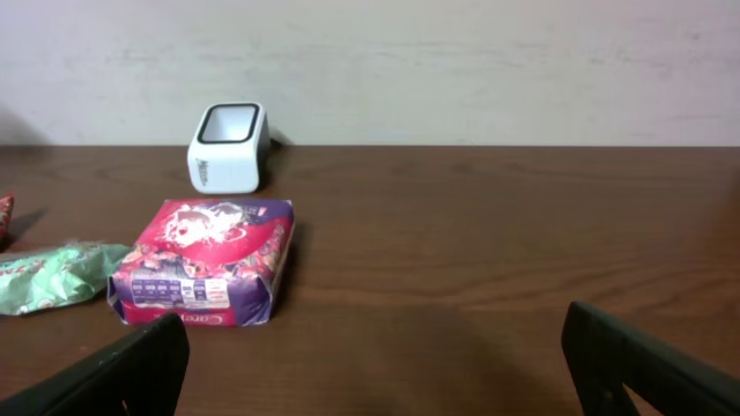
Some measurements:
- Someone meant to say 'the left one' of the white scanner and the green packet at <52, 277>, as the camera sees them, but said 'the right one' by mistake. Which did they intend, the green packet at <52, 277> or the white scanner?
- the green packet
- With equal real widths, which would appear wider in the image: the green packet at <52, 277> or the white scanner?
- the green packet
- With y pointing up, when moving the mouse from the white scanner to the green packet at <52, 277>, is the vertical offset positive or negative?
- negative
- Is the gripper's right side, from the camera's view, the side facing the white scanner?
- no
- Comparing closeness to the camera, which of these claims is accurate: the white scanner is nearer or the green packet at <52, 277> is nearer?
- the green packet is nearer
